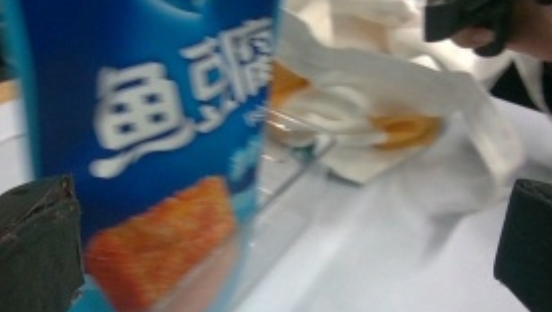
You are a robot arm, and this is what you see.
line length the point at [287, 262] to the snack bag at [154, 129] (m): 0.17
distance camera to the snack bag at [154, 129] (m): 0.17
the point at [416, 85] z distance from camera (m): 0.37
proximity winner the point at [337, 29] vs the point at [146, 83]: point at [146, 83]
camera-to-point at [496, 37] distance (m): 0.33
